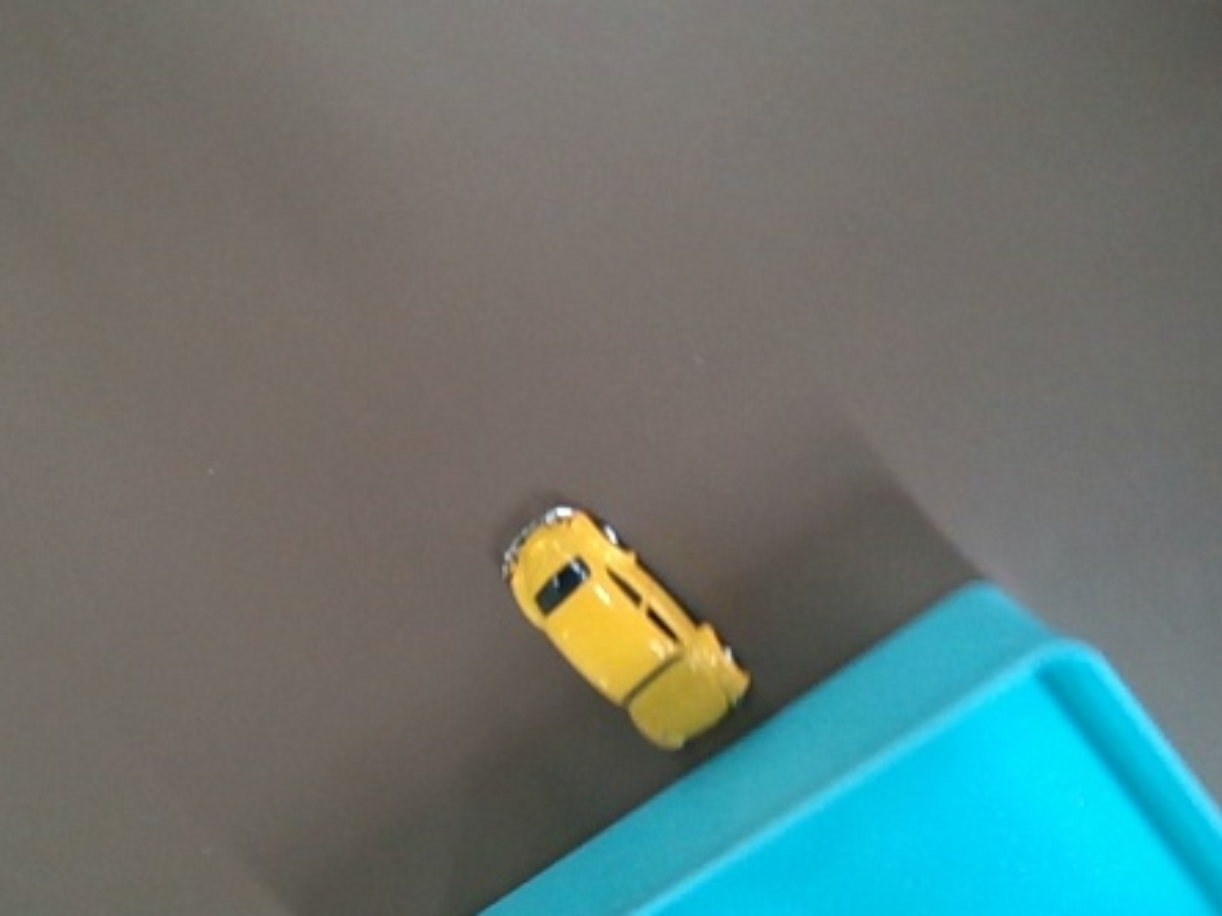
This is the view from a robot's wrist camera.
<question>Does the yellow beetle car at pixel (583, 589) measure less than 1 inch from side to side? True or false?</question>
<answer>false</answer>
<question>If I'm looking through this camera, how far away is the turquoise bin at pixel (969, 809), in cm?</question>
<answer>Its depth is about 45 centimetres.</answer>
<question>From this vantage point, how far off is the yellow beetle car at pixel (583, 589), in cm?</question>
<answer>Somewhere near 41 centimetres.</answer>
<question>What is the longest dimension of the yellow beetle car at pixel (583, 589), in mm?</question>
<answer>It measures roughly 109 millimetres.</answer>
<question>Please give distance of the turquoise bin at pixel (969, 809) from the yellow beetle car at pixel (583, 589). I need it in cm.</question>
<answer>They're about 19 centimetres apart.</answer>
